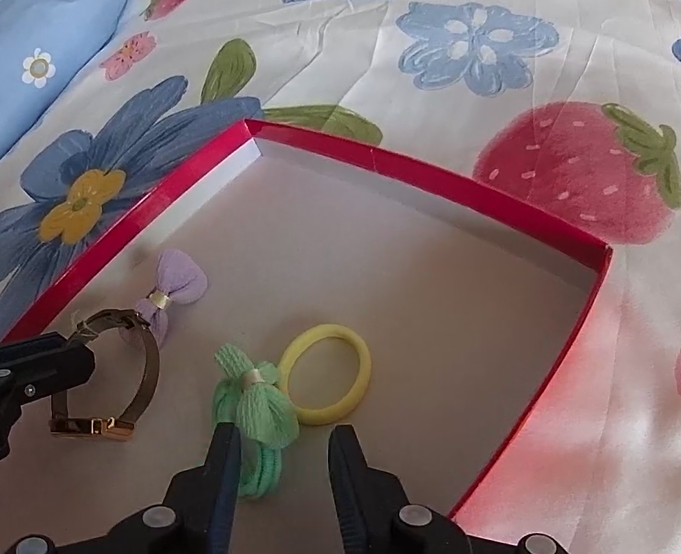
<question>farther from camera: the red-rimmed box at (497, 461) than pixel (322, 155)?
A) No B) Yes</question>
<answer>A</answer>
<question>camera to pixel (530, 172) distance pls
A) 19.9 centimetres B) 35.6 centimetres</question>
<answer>A</answer>
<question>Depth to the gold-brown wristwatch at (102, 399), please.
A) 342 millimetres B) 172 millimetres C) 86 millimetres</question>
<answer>B</answer>
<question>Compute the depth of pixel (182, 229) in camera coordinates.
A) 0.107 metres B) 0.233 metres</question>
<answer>B</answer>
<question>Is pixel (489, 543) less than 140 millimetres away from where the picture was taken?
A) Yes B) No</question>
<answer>A</answer>
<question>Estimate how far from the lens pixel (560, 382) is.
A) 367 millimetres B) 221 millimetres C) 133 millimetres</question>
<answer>C</answer>
